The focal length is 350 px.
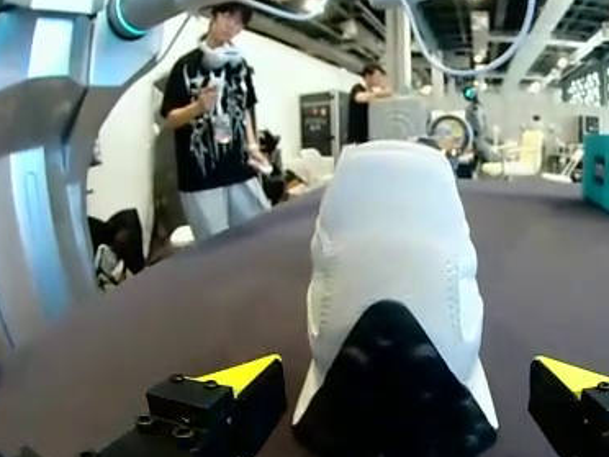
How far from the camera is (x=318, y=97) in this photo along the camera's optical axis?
4.648 m

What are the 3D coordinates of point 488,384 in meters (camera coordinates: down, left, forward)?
(0.083, -0.092, 0.149)

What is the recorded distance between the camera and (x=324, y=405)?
12.0 cm

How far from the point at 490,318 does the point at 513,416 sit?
0.320 ft

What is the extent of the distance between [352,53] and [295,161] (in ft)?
11.026

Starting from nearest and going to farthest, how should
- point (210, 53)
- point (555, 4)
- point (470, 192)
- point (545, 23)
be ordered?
1. point (470, 192)
2. point (210, 53)
3. point (555, 4)
4. point (545, 23)

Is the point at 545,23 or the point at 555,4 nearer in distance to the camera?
the point at 555,4

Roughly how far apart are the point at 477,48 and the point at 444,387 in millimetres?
7878

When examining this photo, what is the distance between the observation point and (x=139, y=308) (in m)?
0.299

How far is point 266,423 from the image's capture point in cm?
10.5

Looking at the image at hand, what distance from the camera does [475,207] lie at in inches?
21.16

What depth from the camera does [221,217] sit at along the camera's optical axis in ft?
5.322

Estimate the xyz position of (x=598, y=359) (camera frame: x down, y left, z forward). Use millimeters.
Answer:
(79, -163, 134)

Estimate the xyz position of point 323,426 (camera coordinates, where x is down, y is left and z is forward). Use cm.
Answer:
(7.9, -0.3, 12.3)

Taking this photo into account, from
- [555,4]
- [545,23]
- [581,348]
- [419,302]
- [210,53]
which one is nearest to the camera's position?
[419,302]

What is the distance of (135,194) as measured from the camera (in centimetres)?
263.0

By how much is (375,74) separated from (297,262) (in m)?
3.317

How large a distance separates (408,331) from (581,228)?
43.8cm

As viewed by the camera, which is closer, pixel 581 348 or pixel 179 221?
pixel 581 348

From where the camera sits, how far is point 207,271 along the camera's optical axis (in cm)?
37.9

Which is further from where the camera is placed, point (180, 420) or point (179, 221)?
point (179, 221)

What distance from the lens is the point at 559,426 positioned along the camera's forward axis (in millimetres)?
67

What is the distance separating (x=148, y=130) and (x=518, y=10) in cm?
665.2
